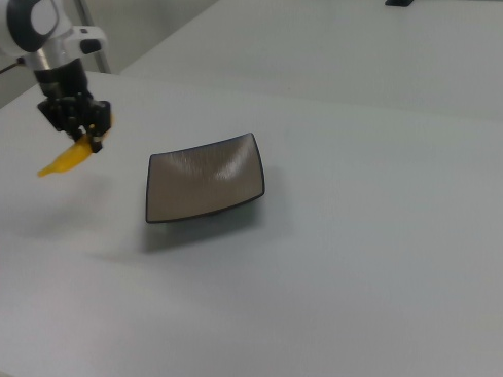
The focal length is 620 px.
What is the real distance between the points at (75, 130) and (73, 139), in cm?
1.5
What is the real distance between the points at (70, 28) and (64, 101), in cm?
13.3
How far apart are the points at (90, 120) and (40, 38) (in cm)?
21.6
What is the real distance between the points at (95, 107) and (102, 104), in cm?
1.4
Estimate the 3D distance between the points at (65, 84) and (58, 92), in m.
0.019
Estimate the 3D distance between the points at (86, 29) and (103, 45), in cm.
4.5
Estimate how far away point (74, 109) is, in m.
1.047
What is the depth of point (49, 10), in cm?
91.4
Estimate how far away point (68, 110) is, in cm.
106.5
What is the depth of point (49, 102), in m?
1.071
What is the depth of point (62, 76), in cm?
100.5
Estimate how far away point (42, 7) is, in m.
0.896
